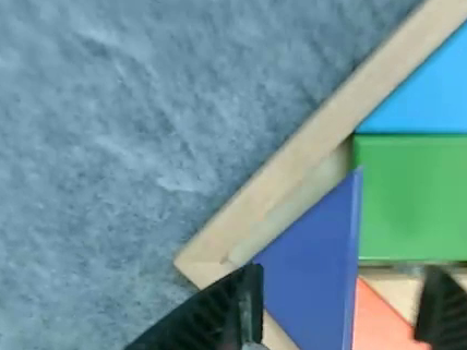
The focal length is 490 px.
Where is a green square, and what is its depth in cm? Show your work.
Pixel: (416, 198)
Edge pixels: (419, 135), (419, 260)
Apparent size = 260 − 135 = 125 px
Real size ≈ 3.5 cm
Depth = focal length × real size / apparent size = 490 × 3.5 / 125 = 13.7 cm
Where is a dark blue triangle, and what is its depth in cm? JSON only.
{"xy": [312, 286], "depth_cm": 13.2}
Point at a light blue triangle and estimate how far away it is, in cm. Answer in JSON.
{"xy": [443, 77], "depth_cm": 12.5}
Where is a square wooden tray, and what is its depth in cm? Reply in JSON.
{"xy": [296, 181], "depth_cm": 13.3}
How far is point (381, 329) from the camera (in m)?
0.14
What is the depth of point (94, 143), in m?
0.14
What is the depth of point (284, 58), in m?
0.13
